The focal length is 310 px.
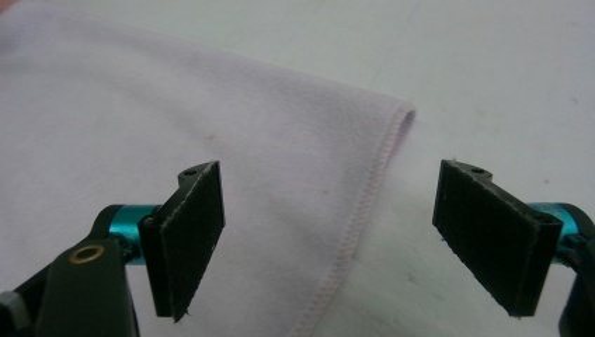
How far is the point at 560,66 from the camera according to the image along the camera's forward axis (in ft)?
0.546

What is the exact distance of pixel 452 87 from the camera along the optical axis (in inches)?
6.73

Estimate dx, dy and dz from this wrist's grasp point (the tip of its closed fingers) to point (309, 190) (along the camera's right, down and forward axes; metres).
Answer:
(-0.003, 0.004, 0.039)

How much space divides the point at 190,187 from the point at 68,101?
8.13 inches

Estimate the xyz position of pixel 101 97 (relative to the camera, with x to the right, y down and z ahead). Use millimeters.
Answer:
(-143, -52, 221)

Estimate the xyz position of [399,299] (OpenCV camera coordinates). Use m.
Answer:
(0.040, 0.052, 0.119)

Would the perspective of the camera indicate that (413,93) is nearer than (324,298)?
No

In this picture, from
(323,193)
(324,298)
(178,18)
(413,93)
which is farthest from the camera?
(178,18)

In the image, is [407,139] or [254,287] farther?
[407,139]

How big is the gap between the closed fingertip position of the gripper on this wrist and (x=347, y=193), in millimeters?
38

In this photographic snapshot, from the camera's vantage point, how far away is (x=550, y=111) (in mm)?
153

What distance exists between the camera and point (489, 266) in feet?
0.252

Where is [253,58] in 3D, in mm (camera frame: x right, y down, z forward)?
(-31, -77, 215)

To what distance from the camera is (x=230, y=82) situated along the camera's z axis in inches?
8.09

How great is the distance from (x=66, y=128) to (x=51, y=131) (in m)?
0.012

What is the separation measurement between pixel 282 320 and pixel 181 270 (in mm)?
63

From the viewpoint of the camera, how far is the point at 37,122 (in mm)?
218

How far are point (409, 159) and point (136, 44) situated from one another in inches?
9.30

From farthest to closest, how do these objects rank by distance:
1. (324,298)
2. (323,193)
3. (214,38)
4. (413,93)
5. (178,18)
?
1. (178,18)
2. (214,38)
3. (413,93)
4. (323,193)
5. (324,298)

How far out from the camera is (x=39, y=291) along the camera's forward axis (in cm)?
6.1

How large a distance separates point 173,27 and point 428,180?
9.35 inches

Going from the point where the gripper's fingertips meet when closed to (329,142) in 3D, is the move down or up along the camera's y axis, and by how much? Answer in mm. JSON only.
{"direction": "up", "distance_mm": 20}

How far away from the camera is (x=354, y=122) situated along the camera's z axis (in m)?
0.169

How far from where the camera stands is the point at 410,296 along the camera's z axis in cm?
11.9

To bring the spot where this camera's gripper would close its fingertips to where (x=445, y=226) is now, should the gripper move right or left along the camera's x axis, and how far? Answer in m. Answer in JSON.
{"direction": "right", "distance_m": 0.038}

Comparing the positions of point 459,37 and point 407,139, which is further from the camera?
point 459,37

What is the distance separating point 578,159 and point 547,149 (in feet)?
0.039
